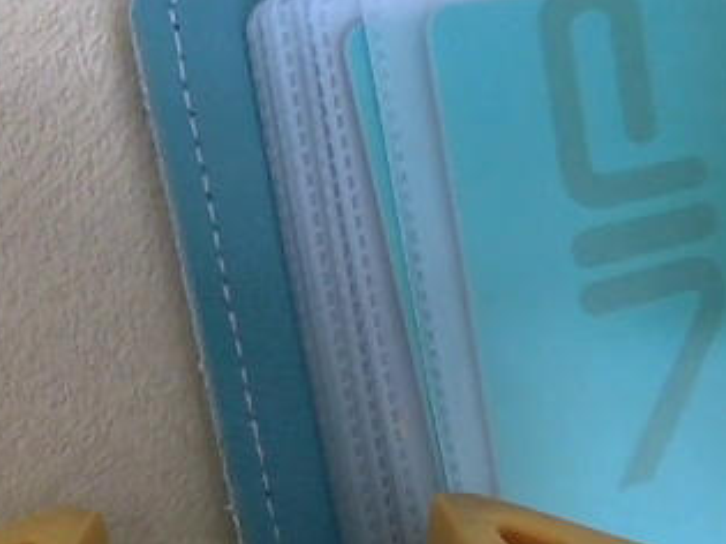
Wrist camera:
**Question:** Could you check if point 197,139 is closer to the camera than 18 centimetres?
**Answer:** yes

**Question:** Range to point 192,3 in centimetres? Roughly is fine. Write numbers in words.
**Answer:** nine centimetres

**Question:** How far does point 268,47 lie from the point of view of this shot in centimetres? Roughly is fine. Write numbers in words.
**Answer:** nine centimetres

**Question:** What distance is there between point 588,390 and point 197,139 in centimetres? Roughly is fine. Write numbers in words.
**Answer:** five centimetres

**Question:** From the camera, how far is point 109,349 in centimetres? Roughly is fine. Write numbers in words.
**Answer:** nine centimetres

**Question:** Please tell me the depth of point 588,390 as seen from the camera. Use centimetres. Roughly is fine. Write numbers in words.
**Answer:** eleven centimetres

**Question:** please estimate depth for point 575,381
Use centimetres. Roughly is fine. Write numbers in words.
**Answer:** ten centimetres

